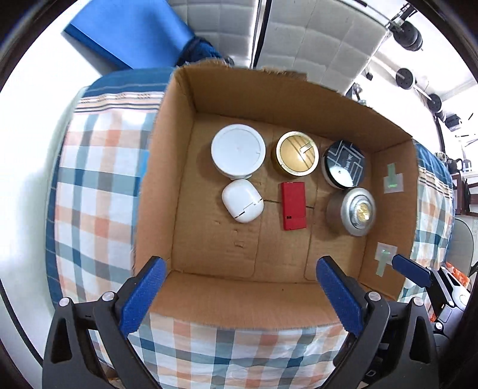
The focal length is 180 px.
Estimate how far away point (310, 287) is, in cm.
23.3
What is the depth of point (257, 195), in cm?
22.9
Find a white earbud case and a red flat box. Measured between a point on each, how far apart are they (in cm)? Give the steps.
White earbud case: at (241, 200), depth ≈ 22.3 cm
Red flat box: at (293, 205), depth ≈ 24.6 cm
Difference in the image plane ≈ 7.1 cm
Depth difference = 24.6 - 22.3 = 2.3 cm
Distance = √(difference in the image plane² + depth difference²) = √(7.1² + 2.3²) = 7.5 cm
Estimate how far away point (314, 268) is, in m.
0.250
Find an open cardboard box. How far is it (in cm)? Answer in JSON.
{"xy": [167, 191], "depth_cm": 19.1}
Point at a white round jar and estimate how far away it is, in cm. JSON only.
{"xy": [237, 151], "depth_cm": 20.8}
